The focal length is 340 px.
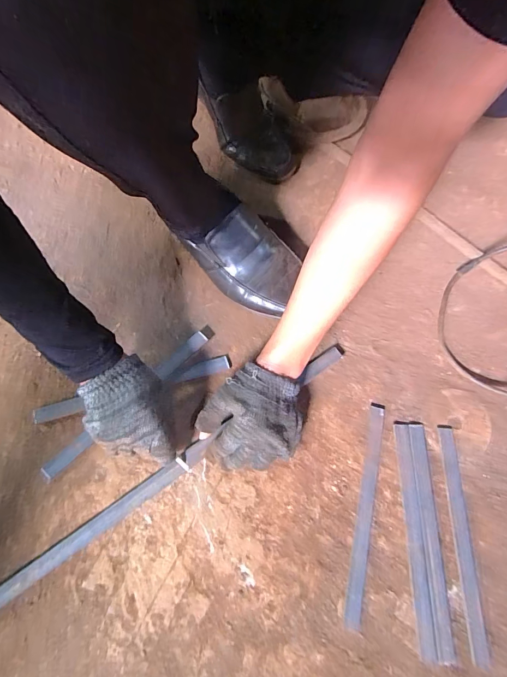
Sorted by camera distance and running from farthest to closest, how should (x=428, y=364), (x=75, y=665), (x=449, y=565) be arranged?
(x=428, y=364) > (x=449, y=565) > (x=75, y=665)

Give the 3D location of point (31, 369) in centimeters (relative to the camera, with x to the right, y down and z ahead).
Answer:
(-29.0, 4.1, 45.2)

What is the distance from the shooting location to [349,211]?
30.3 centimetres

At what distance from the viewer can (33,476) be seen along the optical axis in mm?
411

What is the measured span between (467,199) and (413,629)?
612mm

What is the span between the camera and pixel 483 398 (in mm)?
455

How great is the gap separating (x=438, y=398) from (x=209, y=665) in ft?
1.338

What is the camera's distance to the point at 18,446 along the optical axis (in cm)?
42.2

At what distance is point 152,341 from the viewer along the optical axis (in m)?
0.473

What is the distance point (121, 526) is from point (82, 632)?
0.104m

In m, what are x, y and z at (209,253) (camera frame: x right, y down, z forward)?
(-0.057, -0.110, 0.450)

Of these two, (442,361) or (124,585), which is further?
(442,361)

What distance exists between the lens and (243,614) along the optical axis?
372 millimetres

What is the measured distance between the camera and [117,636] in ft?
1.179

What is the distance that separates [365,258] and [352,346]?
7.14 inches

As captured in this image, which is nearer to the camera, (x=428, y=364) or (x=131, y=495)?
(x=131, y=495)

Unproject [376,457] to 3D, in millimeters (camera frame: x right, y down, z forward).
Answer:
(155, 148, 428)

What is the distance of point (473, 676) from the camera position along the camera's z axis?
0.365 meters

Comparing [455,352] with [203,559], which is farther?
[455,352]

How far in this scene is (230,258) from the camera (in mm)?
449

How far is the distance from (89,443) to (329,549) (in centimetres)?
31.4

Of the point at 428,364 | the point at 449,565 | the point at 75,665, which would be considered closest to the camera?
the point at 75,665

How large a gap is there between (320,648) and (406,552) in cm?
13.9
